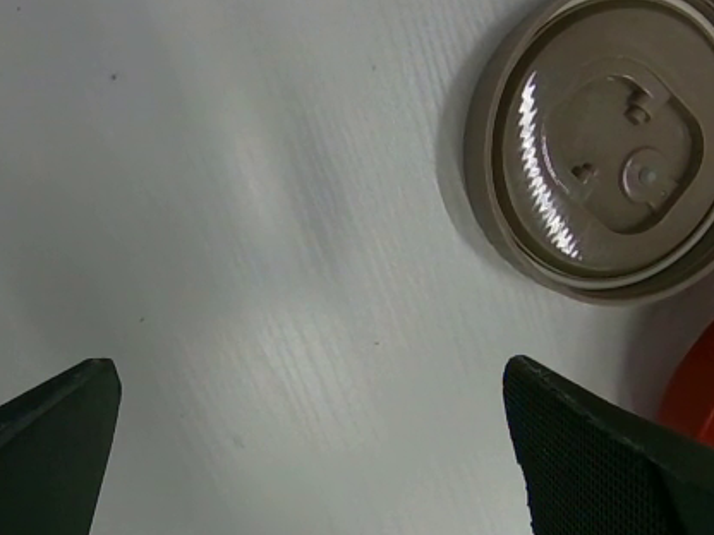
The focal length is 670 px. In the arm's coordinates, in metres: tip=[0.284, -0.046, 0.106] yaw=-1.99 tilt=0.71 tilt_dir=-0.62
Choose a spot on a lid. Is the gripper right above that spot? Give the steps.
Lid: at (625, 120)
Going straight down, the gripper lands at: (264, 299)
Gap right in the picture ~ 0.132 m
Gap up in the picture ~ 0.062 m
Picture right, in the arm's axes = (cos(yaw), sin(yaw)) = (cos(-1.99), sin(-1.99)) = (-0.407, -0.913)
Picture up, in the arm's axes = (-sin(yaw), cos(yaw)) = (0.913, -0.407)
Move = gap right * picture right + gap up * picture up = 0.132 * (-0.407, -0.913) + 0.062 * (0.913, -0.407) = (0.003, -0.146) m
New position = tip + move = (0.284, -0.046) + (0.003, -0.146) = (0.287, -0.192) m
Length of the move = sqrt(0.003**2 + (-0.146)**2) = 0.146 m
Lined up (within 0.02 m)? 0.146 >= 0.02, so no
